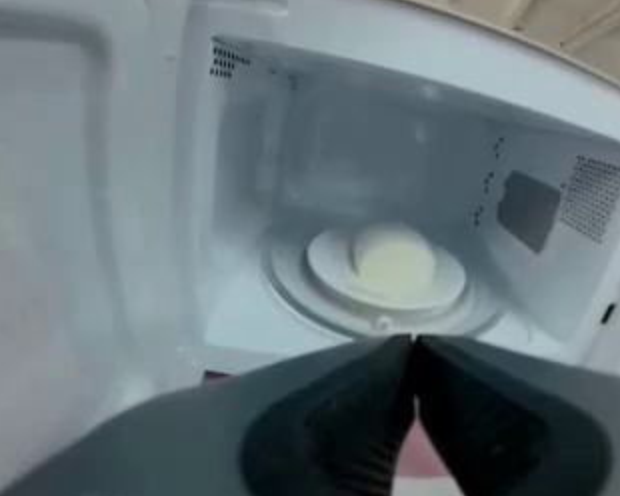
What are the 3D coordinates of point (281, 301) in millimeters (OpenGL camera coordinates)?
(-24, -44, -260)

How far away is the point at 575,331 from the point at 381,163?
0.313 metres

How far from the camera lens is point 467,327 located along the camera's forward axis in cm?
24.0

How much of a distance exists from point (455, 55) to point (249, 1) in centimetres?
10.0

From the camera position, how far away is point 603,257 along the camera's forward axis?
16.9 cm

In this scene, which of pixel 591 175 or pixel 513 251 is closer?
pixel 591 175

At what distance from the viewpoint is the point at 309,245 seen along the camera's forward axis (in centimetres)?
34.0

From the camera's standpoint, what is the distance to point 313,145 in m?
0.398

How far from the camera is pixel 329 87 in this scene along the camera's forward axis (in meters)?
0.361

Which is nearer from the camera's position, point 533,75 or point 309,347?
point 533,75

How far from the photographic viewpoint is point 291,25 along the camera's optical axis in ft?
0.377

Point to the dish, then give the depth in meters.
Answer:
(391, 265), 0.275 meters

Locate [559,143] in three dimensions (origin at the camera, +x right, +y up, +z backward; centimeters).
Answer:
(24.8, 10.0, -22.3)

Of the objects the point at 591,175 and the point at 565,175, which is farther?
the point at 565,175

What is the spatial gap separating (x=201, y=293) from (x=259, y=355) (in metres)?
0.059

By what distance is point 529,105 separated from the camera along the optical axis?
116 mm

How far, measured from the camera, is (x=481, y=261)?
1.103 ft

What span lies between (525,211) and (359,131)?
0.240 metres
